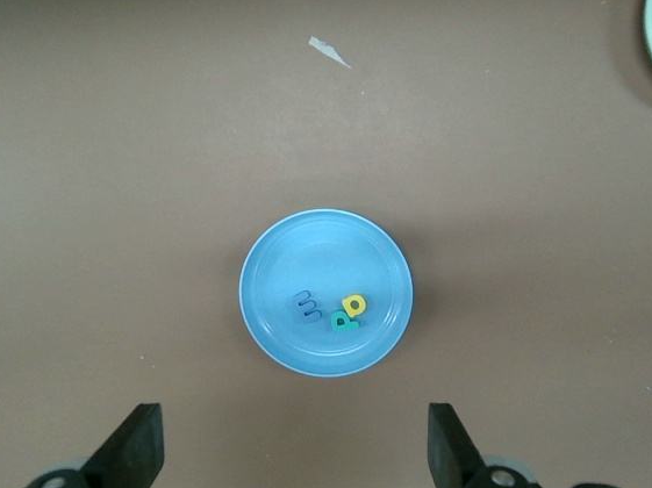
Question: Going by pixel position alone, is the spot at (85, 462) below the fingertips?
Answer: Yes.

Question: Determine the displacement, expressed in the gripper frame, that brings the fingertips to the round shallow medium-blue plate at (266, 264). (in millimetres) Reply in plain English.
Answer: The fingertips need to go 58mm left, 6mm up and 360mm forward.

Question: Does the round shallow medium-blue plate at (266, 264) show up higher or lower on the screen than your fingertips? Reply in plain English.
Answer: In the picture, the round shallow medium-blue plate at (266, 264) appears higher than the fingertips.

